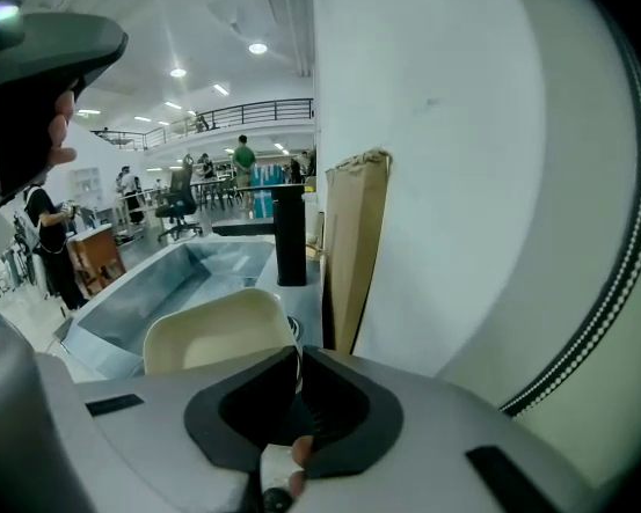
Question: Looking at this photo, what's the depth of the dish? Roughly is fine.
Answer: 11cm

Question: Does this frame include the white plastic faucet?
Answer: no

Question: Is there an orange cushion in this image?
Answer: no

Question: Please tell me the depth of the point at column 419, row 132 as seen from the camera. Roughly is fine.
Answer: 7cm

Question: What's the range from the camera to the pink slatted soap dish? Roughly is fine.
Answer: There isn't a pink slatted soap dish in this view.

Question: Ranking the basin at pixel column 181, row 283 and the point at column 263, row 204 by distance from the camera, which comes out farther?
Answer: the point at column 263, row 204

Question: Point to a faucet, then give the depth in centimetres.
Answer: column 290, row 236, 27cm

